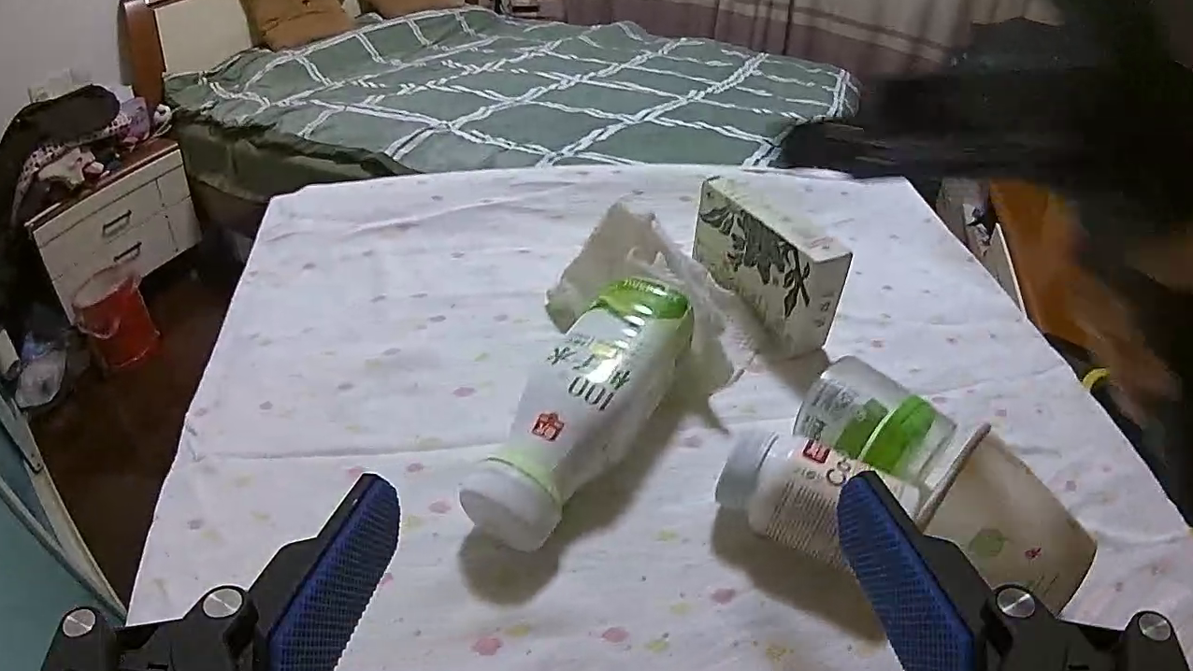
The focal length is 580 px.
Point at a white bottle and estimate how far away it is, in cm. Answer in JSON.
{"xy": [603, 377], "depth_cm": 24.6}
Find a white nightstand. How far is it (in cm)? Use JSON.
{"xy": [136, 217], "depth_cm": 128.9}
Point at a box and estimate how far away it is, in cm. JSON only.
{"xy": [758, 250], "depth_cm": 34.3}
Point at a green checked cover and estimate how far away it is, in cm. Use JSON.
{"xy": [441, 90], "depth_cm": 142.8}
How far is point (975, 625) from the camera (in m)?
0.07
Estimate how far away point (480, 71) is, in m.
1.61
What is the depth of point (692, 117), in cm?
125.5
